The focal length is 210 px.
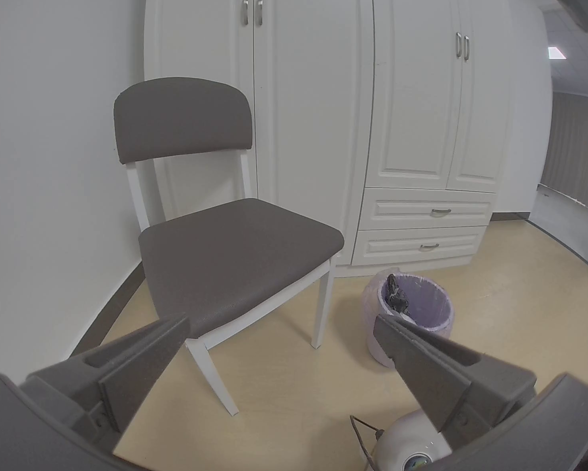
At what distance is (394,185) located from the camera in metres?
0.75

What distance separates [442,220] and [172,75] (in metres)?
1.24

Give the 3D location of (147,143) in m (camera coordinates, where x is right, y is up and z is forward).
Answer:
(-0.346, 0.212, 0.386)

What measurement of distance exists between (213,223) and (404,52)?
838 millimetres

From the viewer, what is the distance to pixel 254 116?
23.52 inches

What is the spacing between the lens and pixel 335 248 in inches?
16.65

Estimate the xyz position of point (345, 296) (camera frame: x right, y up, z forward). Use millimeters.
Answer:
(223, -264, 872)

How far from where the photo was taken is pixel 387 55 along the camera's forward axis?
1.664 feet

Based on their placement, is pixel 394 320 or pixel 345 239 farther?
pixel 345 239

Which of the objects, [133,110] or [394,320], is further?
[133,110]

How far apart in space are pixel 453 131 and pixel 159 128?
1.02 m

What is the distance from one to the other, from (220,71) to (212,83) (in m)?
0.12

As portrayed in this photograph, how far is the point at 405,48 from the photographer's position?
0.49 metres

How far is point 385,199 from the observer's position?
77.8 centimetres

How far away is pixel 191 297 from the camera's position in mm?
274

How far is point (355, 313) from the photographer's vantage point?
791 millimetres

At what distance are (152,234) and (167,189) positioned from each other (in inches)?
13.52

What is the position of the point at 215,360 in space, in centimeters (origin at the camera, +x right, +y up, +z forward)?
(-24.9, -41.4, 59.6)

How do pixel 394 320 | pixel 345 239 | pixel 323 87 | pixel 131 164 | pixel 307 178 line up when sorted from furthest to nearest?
1. pixel 345 239
2. pixel 307 178
3. pixel 323 87
4. pixel 131 164
5. pixel 394 320

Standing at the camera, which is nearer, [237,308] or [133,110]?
[237,308]

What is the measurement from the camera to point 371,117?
61.8cm

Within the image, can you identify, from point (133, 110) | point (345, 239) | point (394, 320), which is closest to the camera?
point (394, 320)

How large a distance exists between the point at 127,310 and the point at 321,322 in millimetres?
795
